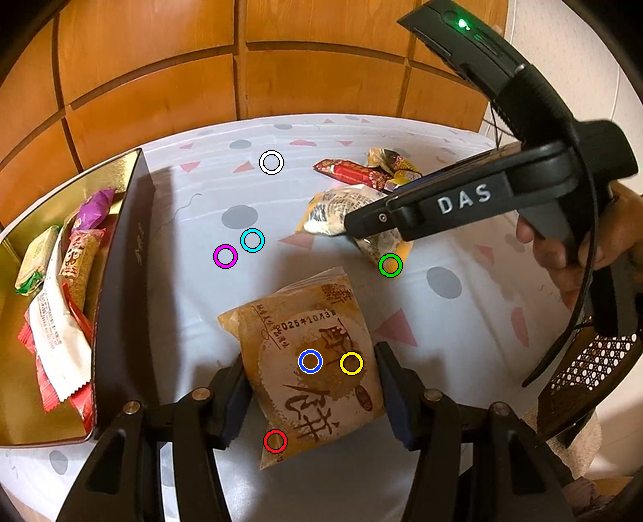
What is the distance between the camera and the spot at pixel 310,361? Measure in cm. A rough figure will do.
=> 10 centimetres
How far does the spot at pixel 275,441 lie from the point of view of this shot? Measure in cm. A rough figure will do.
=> 8 centimetres
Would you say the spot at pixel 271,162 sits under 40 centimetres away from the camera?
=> yes
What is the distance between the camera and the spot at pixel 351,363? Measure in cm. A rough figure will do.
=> 10 centimetres
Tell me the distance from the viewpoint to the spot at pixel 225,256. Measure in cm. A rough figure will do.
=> 17 centimetres
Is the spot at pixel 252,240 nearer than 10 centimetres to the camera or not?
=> no
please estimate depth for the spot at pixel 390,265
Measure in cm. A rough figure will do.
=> 16 centimetres
